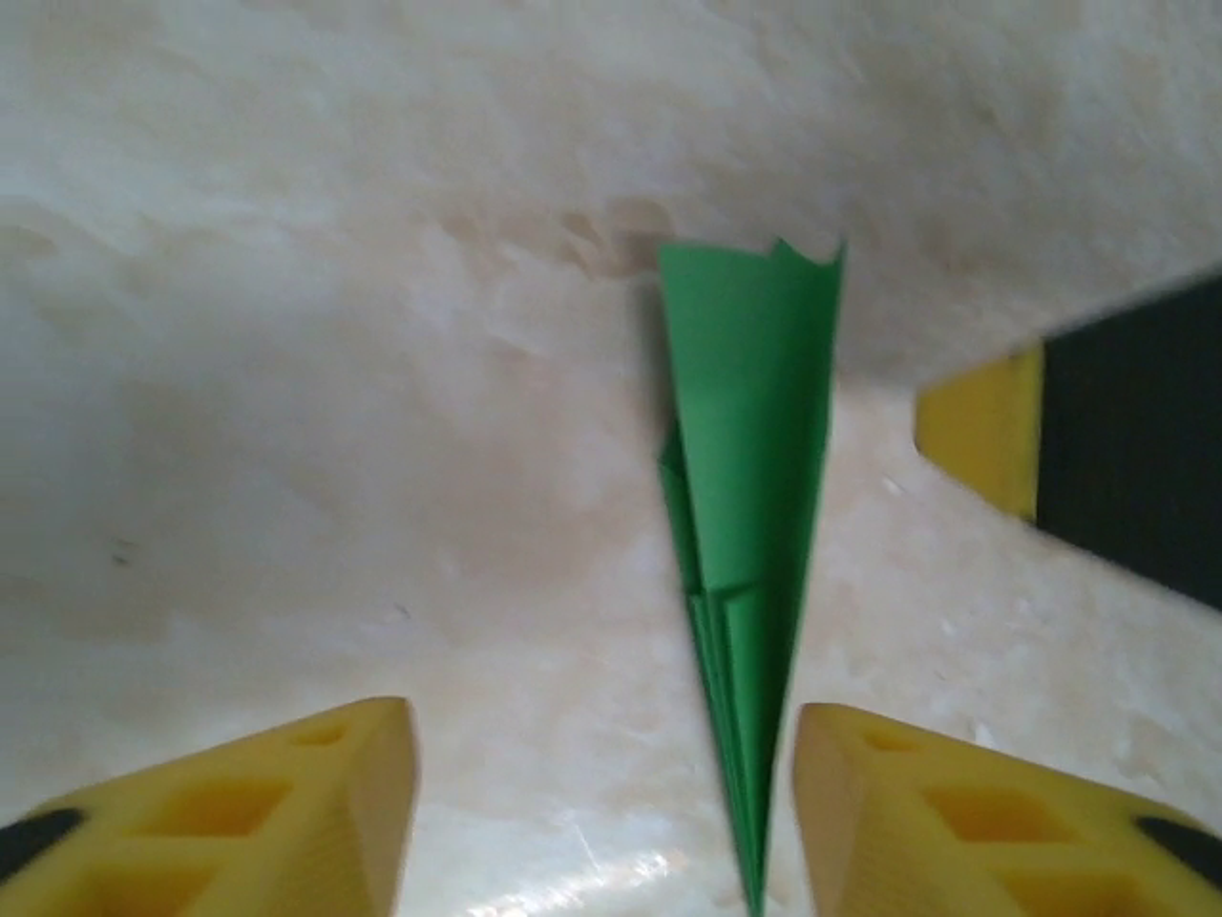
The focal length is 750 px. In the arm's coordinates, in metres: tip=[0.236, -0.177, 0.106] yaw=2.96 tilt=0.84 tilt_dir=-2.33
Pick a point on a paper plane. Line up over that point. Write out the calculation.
Paper plane: pixel (755, 497)
Spot straight below the gripper: (390, 686)
Gap right in the picture ≈ 0.104 m
Gap up in the picture ≈ 0.052 m
Picture right, in the arm's axes = (cos(yaw), sin(yaw)) = (cos(2.96), sin(2.96)) = (-0.984, 0.181)
Picture up, in the arm's axes = (-sin(yaw), cos(yaw)) = (-0.181, -0.984)
Move = gap right * picture right + gap up * picture up = 0.104 * (-0.984, 0.181) + 0.052 * (-0.181, -0.984) = (-0.112, -0.032) m
New position = tip + move = (0.236, -0.177) + (-0.112, -0.032) = (0.124, -0.209) m
Length of the move = sqrt((-0.112)^2 + (-0.032)^2) = 0.116 m
Already lined up (within 0.02 m)? 0.116 >= 0.02, so no
